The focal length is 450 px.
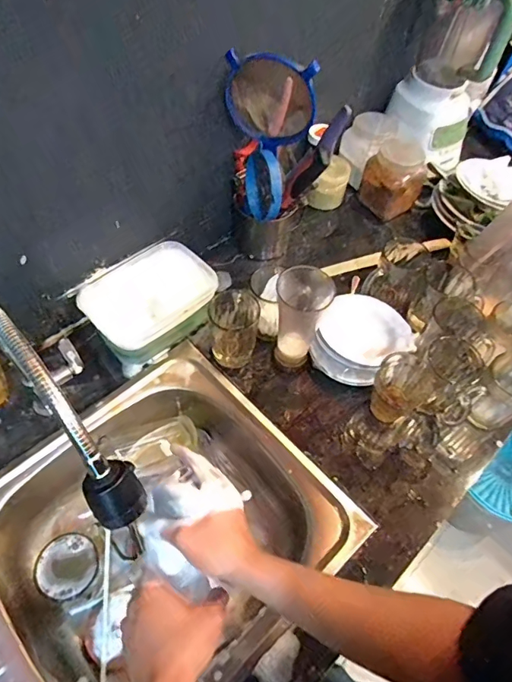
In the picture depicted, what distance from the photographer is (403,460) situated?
0.665m

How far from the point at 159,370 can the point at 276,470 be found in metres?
0.239

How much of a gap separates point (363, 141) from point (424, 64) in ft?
0.573

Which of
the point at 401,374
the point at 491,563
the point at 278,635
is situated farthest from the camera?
the point at 491,563

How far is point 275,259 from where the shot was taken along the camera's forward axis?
896 mm

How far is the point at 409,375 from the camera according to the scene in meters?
0.671

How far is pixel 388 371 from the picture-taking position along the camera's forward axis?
27.35 inches

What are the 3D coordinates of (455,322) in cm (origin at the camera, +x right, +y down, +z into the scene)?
(32.2, -2.9, 74.1)

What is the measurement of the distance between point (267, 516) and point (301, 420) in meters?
0.163

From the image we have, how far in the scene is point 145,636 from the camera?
1.354ft

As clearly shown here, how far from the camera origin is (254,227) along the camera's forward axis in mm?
859

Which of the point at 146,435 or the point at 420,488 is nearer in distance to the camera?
the point at 420,488

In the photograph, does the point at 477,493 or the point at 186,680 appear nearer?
the point at 186,680

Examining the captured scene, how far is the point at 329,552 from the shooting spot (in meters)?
0.605

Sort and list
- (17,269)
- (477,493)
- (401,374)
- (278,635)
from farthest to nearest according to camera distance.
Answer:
(477,493) → (401,374) → (17,269) → (278,635)

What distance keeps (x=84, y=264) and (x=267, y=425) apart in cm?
36.9

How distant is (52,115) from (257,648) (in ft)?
2.177

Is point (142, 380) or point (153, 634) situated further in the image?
point (142, 380)

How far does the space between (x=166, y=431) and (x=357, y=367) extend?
0.325 meters

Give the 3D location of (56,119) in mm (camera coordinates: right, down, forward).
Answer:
(-232, -257, 524)

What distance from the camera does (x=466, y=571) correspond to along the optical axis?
1.421m

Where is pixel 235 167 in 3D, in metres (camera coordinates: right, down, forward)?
(-0.035, -0.295, 0.774)

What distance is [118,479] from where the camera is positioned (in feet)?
1.344
